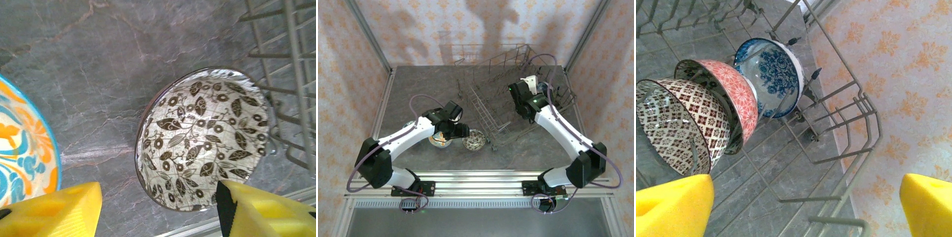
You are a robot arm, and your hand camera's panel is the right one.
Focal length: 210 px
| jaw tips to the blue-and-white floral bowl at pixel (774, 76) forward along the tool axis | 264 mm |
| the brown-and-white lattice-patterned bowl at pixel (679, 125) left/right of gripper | Left |
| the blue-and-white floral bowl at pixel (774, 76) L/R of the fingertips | Left |
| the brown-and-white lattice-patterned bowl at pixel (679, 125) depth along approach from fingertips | 162 mm |
